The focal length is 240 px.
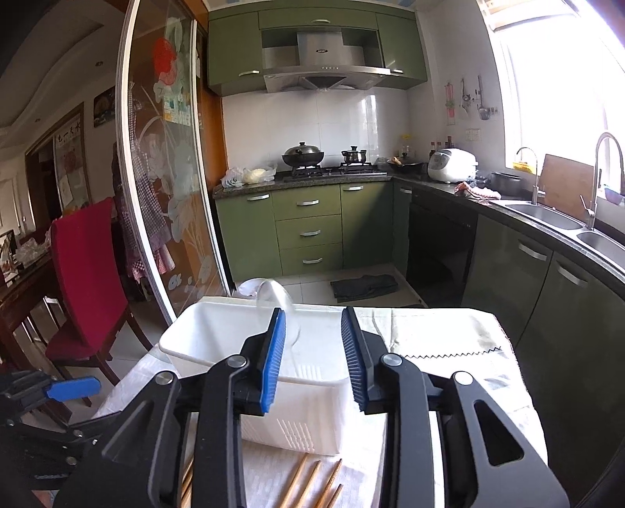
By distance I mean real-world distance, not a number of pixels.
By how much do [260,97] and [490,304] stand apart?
2209mm

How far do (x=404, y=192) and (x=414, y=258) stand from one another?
433mm

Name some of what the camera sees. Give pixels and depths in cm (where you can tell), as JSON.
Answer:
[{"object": "clear spoon", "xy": [277, 301]}, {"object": "holder", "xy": [219, 336], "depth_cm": 17.0}]

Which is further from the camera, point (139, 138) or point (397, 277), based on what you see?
point (397, 277)

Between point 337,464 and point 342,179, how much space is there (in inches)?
62.87

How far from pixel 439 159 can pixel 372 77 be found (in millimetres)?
875

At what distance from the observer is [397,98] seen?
182.2 cm

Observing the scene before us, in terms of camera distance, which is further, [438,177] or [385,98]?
[385,98]

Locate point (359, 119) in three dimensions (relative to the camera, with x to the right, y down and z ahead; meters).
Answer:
(0.441, -1.251, 1.896)

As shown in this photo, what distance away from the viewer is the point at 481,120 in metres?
1.112

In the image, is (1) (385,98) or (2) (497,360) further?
(1) (385,98)

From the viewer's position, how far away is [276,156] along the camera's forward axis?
6.461ft

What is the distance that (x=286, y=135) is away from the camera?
190.6 centimetres

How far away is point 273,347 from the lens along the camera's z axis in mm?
88

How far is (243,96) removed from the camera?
1.720 metres

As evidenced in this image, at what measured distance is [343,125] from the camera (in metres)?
1.911

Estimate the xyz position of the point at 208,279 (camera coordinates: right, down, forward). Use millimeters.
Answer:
(-637, 132, 1402)

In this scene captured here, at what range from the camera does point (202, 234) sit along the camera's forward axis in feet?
4.537
